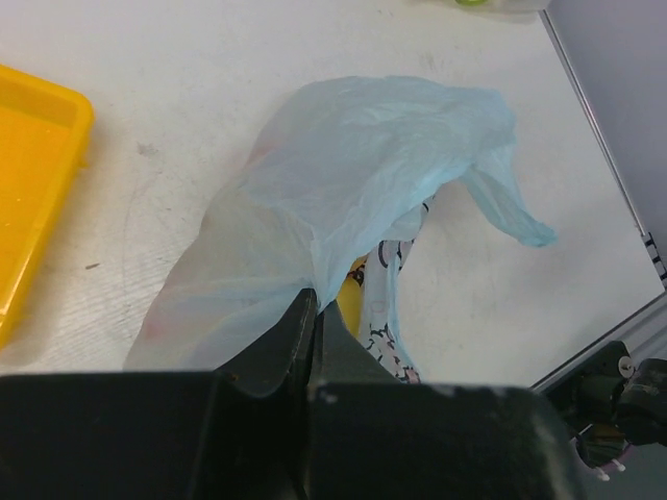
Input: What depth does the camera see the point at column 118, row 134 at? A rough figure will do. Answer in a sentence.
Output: The distance from the camera to the point at column 118, row 134 is 417 mm.
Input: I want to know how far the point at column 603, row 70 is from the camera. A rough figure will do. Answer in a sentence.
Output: The depth at the point at column 603, row 70 is 649 mm.
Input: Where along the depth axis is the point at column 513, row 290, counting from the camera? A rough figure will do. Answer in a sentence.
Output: The point at column 513, row 290 lies at roughly 543 mm from the camera.
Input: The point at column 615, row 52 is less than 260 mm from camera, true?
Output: no
